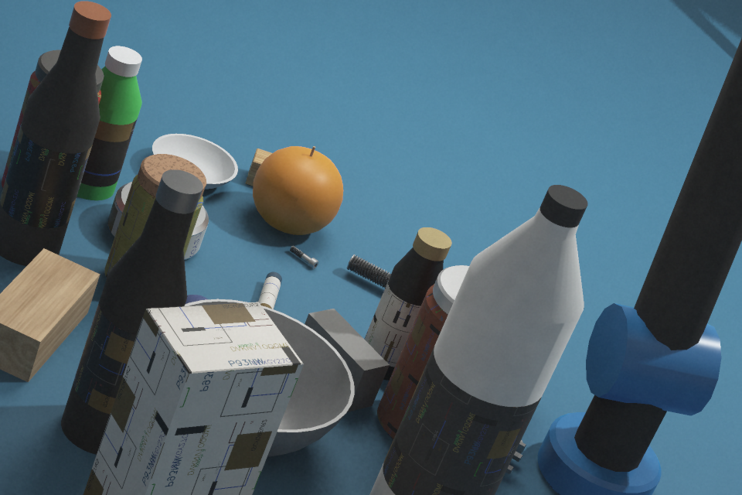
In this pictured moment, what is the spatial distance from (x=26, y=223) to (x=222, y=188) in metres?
0.277

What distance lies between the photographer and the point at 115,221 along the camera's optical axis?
5.567 feet

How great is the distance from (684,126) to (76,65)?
97.7 cm

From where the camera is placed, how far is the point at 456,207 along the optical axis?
1960mm

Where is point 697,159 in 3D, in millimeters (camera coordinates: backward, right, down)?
(-1509, 254, -68)

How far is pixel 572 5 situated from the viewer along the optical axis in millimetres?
2507

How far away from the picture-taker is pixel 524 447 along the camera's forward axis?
5.254 ft

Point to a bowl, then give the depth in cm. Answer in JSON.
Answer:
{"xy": [201, 155], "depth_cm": 185.9}

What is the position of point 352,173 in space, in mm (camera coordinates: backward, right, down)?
(-1946, -19, -74)

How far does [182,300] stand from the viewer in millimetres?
1406

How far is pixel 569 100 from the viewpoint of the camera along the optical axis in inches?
89.13

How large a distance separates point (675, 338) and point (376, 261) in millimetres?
372

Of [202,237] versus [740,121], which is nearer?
[740,121]

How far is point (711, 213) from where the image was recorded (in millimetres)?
1502

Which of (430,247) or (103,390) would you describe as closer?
(103,390)

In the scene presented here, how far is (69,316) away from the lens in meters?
1.543

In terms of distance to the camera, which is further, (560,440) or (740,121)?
(560,440)

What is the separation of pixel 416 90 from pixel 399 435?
751 millimetres
